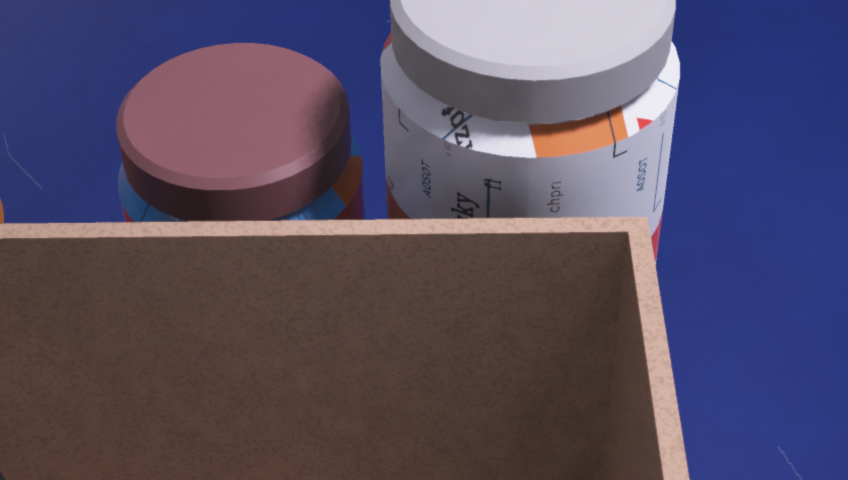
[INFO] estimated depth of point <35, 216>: 48.7 centimeters
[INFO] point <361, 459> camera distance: 35.3 centimeters
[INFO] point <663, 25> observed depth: 31.0 centimeters
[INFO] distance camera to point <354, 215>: 36.9 centimeters
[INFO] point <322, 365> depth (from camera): 33.0 centimeters
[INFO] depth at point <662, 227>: 47.8 centimeters
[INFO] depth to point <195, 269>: 30.9 centimeters
